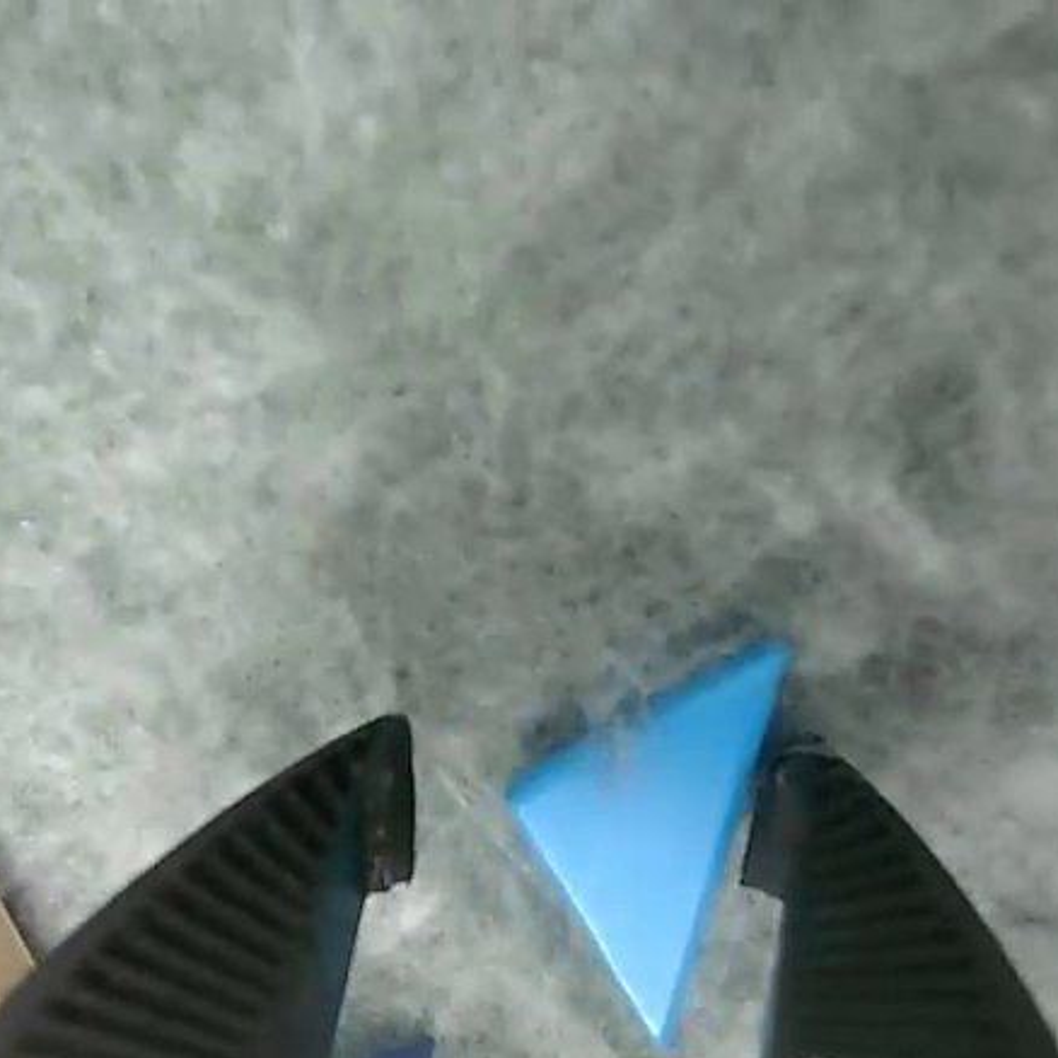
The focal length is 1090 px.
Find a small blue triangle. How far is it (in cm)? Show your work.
Location: (648, 820)
Opposite edges: (512, 779), (729, 846)
Span in the image = √((729 − 512)² + (846 − 779)²) = 227 px
Real span ≈ 2.5 cm
Distance from the camera = focal length × real span / span in the image = 1090 × 2.5 / 227 = 12.0 cm
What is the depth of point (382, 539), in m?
0.123
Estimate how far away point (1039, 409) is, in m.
0.106
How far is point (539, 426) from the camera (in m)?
0.116
